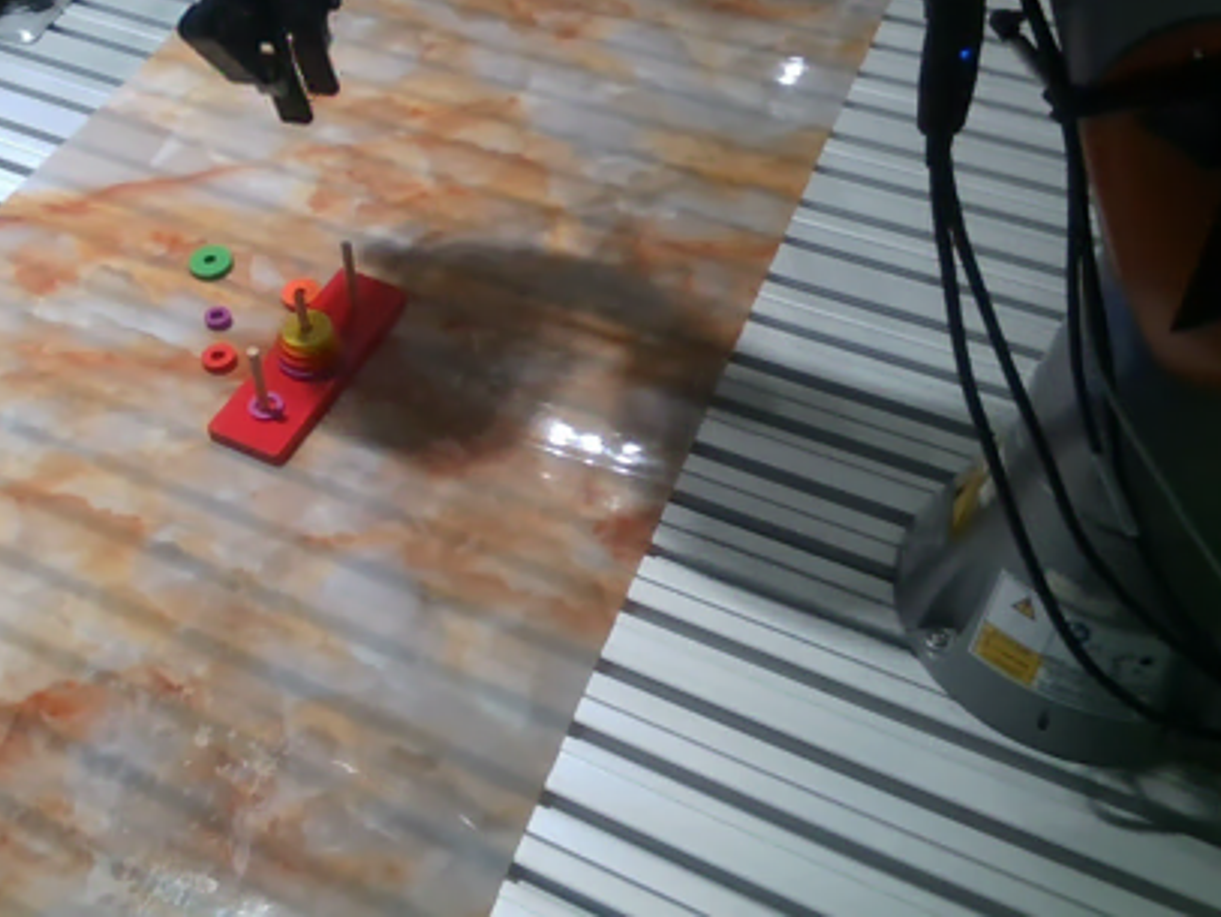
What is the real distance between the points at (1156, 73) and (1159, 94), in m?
0.007
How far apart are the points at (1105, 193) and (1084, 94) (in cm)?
3.7
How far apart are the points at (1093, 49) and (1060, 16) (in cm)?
2.1
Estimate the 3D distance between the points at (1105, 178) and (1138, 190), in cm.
1.4
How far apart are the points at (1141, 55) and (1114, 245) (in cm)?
7.1
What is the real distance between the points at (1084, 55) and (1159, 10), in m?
0.033
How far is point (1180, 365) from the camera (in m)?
0.509
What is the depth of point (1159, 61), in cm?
47.3
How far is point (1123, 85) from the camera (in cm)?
48.5
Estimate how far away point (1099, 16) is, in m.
0.485
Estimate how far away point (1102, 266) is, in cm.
52.2
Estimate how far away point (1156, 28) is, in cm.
47.0
